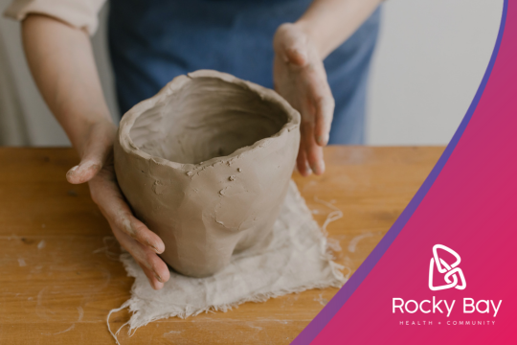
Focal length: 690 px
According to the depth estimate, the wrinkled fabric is 31.1 inches from the camera.
